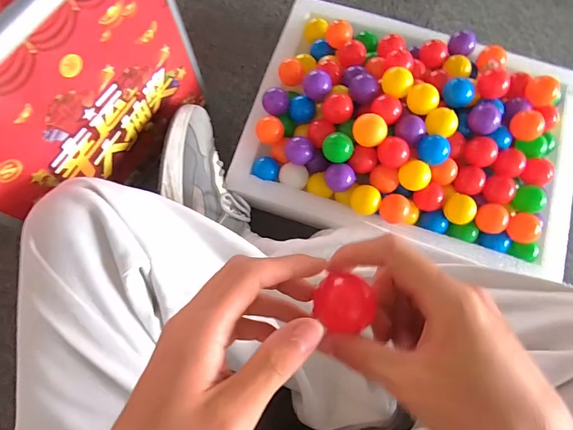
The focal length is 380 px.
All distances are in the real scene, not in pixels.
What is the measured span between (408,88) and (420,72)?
0.064 meters

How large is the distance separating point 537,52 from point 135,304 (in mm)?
715

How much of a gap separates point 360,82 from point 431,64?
0.388 ft

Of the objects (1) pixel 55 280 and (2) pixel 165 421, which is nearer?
(2) pixel 165 421

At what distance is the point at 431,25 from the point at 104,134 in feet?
1.818

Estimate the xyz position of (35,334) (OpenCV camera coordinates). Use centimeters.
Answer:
(-21.5, 10.3, 32.7)

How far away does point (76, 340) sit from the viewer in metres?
0.318

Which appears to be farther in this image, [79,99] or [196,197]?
[196,197]

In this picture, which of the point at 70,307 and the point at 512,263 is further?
the point at 512,263

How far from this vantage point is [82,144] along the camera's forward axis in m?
0.414

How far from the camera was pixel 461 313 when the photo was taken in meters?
0.182

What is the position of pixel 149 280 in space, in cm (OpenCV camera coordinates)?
(-12.4, 5.9, 34.7)

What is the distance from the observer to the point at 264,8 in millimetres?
656

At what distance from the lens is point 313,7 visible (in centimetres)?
58.1

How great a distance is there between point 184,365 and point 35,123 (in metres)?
0.295

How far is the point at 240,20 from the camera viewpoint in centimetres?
64.9

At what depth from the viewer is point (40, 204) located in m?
0.347

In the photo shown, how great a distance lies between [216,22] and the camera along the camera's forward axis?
642mm

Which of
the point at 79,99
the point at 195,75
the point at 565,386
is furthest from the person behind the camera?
the point at 195,75

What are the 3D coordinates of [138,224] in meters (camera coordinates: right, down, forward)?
(-0.139, 0.009, 0.357)

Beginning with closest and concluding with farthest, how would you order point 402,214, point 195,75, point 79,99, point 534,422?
point 534,422 < point 79,99 < point 402,214 < point 195,75

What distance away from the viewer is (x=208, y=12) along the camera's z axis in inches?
25.40

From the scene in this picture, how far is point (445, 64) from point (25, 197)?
0.541 m
